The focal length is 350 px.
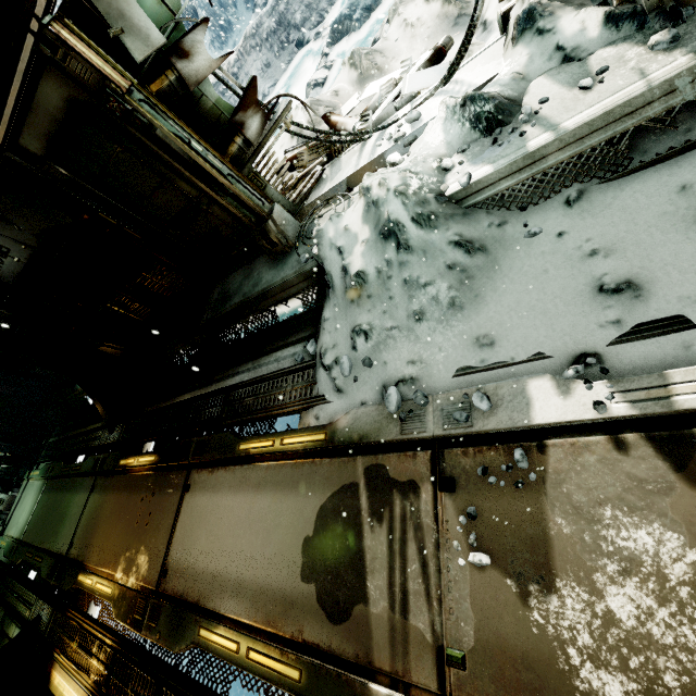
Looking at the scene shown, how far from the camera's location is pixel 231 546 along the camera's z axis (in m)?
3.56

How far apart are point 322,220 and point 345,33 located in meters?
9.74

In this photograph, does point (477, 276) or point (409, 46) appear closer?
point (477, 276)

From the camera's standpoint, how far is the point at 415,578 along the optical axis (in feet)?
7.55

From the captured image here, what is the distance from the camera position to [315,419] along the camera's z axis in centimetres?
350

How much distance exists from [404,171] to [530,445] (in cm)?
244

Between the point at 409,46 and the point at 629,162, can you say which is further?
the point at 409,46

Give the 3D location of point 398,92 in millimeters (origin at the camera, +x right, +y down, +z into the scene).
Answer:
(601, -3031, 4137)

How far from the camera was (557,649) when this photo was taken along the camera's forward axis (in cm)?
174

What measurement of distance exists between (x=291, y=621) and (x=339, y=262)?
3.15m

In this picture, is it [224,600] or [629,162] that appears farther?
[224,600]

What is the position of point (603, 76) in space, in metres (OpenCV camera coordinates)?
(1.76, -1.87, 2.40)

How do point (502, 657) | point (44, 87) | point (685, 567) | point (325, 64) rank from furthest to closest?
point (325, 64) > point (44, 87) > point (502, 657) > point (685, 567)

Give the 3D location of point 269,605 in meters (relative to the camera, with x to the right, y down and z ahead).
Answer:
(-0.67, 2.19, 2.96)

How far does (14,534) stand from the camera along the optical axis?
8.82 metres

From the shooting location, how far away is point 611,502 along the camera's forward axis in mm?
1833

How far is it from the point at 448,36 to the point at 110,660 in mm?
8495

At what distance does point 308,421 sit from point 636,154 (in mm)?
3370

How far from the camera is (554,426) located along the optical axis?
84.4 inches

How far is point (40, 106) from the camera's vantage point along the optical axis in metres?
3.45

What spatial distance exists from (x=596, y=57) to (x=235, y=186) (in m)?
3.38

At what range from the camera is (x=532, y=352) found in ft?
7.79

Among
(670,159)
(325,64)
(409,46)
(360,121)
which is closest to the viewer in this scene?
(670,159)
